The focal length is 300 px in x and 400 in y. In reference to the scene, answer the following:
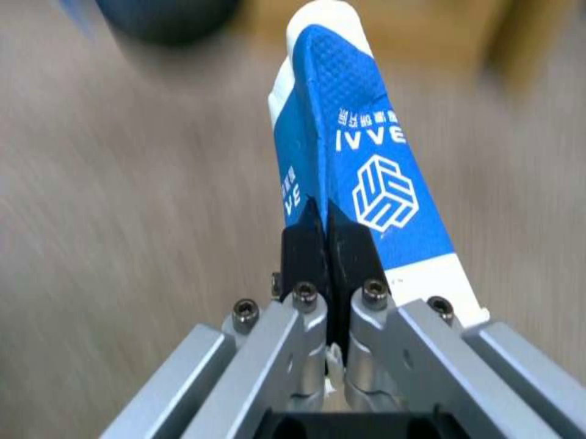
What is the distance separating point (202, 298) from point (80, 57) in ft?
1.76

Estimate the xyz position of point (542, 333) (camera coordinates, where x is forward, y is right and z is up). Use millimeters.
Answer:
(361, 306, -105)

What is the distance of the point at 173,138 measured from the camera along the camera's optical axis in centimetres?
50.5

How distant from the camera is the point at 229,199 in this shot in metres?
0.45

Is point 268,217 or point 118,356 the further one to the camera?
point 268,217

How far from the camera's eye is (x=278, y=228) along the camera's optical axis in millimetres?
424

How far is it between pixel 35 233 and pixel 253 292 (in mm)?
302

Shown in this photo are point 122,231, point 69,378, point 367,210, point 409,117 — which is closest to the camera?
point 367,210

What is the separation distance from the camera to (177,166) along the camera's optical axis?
0.47 meters

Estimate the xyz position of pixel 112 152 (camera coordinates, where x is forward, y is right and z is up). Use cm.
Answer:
(48.5, -29.9, 8.4)

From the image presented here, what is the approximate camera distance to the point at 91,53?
62.9 cm

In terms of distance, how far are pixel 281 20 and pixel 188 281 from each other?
0.49 metres

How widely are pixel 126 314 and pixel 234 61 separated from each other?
0.46 m

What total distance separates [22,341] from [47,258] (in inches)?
3.37

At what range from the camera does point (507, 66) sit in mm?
702

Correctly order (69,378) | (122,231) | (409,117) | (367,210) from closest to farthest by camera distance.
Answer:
(367,210) → (69,378) → (122,231) → (409,117)

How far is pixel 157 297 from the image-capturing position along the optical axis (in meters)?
0.36

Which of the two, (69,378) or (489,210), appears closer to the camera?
(69,378)

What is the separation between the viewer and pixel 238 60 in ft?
2.11

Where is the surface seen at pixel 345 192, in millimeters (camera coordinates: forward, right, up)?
(140, 25, 10)

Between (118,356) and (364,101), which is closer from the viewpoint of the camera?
(364,101)

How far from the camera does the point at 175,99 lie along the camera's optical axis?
1.831ft

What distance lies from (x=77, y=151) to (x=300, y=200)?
0.49 metres
